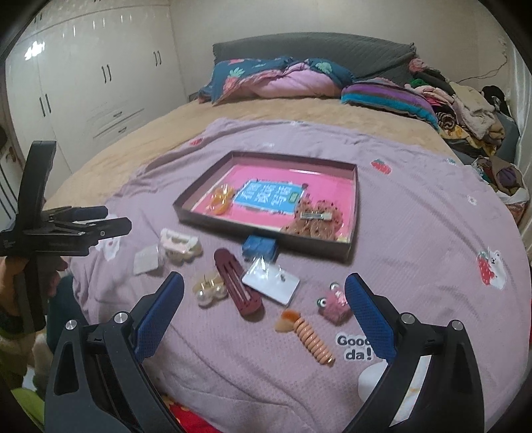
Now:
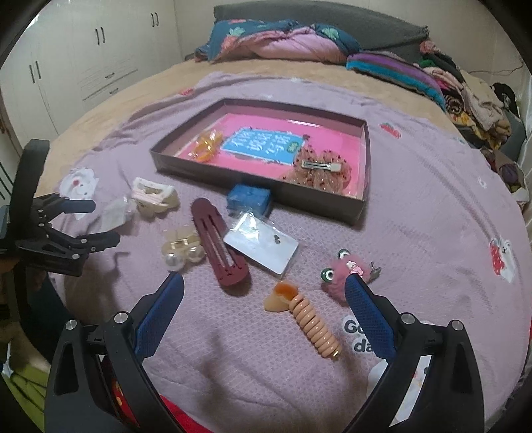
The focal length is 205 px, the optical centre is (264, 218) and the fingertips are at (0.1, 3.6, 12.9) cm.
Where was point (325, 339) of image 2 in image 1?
[321, 350]
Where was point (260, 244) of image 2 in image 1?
[270, 282]
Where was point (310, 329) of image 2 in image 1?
[309, 343]
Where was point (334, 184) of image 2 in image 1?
[327, 231]
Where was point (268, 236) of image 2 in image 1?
[276, 276]
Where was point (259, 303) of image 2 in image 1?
[271, 326]
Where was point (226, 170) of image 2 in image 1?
[240, 224]
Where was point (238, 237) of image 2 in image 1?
[253, 278]
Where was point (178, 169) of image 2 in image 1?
[199, 221]
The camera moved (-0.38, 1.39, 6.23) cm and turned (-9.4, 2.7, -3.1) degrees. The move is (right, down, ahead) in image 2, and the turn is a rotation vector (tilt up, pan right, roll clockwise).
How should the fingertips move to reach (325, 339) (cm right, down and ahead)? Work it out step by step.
In image 1: (321, 350)
Lens distortion: too large to triangulate
Depth ≈ 13.7 cm
Right of the camera ≈ 4.9 cm
Down from the camera ≈ 9.6 cm
Offset = (right, down, depth) - fingertips = (4.9, 9.6, 13.7) - (0.1, 3.6, 12.9) = (4.8, 6.0, 0.8) cm
If I closed now, would that point be between the fingertips? no
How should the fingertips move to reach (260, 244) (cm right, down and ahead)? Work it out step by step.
In image 1: (270, 282)
Lens distortion: small
With the camera's turn undone = (270, 282) rotated by (9.4, -2.7, 3.1) degrees = (258, 247)
Parallax in y = 247 - 244 = 3 px, too small to triangulate
Depth ≈ 19.3 cm
Right of the camera = (x - centre x) × depth / focal length = (260 - 264) × 19.3 / 205 = -0.4 cm
Down from the camera = (y - centre y) × depth / focal length = (244 - 218) × 19.3 / 205 = 2.4 cm
Offset = (right, down, depth) - fingertips = (-0.4, 2.4, 19.3) - (0.1, 3.6, 12.9) = (-0.5, -1.2, 6.4) cm
If I closed now, would that point be between the fingertips? no
